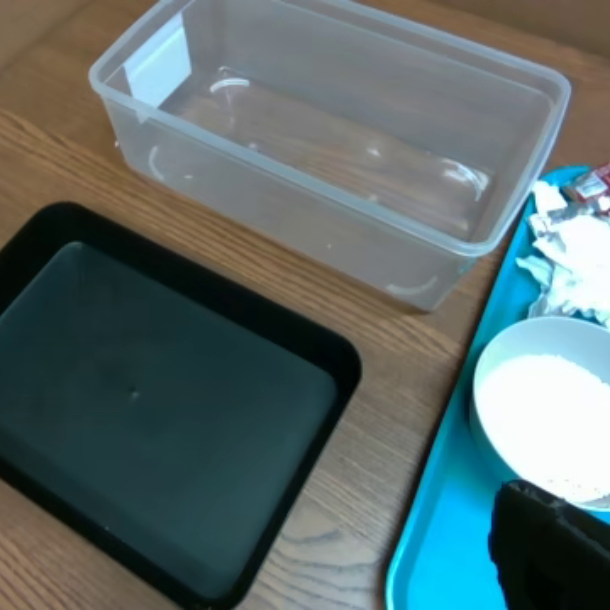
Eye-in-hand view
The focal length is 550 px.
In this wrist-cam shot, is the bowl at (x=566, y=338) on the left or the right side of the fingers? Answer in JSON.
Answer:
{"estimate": "right"}
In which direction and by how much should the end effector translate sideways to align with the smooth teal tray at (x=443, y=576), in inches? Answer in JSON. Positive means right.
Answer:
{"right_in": 4.9}
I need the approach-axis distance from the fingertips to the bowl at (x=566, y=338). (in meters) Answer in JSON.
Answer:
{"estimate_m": 0.244}
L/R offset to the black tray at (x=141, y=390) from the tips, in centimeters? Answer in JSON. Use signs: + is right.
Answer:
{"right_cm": -6.5}
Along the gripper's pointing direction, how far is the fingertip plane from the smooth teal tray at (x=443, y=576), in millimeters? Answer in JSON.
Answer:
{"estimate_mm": 151}
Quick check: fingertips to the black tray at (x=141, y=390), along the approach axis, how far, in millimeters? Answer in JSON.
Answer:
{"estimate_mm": 253}
